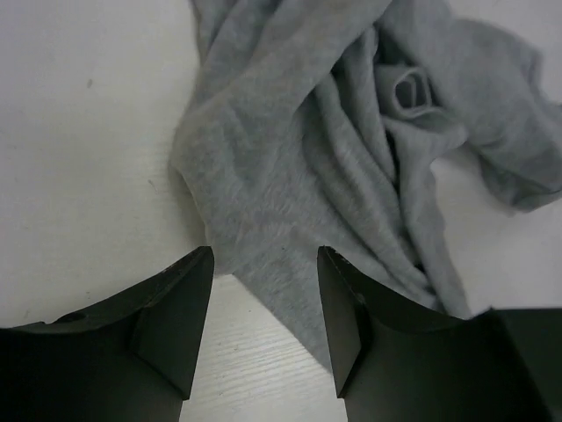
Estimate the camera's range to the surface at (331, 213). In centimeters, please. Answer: 23.9 centimeters
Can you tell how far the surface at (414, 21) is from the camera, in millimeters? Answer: 207 millimeters
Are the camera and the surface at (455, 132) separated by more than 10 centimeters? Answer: Yes
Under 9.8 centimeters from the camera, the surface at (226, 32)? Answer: No
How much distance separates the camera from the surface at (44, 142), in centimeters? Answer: 18.7 centimeters
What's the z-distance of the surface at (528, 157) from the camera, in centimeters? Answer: 25.9 centimeters
